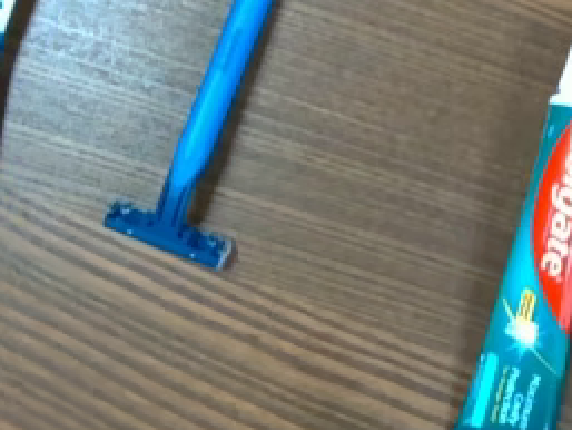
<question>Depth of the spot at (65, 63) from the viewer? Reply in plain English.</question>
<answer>Maybe 246 millimetres.</answer>
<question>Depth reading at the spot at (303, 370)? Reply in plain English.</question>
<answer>About 250 millimetres from the camera.</answer>
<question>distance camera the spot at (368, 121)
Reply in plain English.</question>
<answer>About 242 millimetres.</answer>
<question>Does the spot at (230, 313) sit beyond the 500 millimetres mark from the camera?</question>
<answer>Nope.</answer>
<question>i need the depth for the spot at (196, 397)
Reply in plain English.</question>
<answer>Somewhere near 252 millimetres.</answer>
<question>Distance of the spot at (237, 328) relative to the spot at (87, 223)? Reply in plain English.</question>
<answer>I'd say 62 millimetres.</answer>
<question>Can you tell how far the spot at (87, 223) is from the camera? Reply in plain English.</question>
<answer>Somewhere near 249 millimetres.</answer>
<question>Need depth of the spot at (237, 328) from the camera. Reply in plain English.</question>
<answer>About 250 millimetres.</answer>
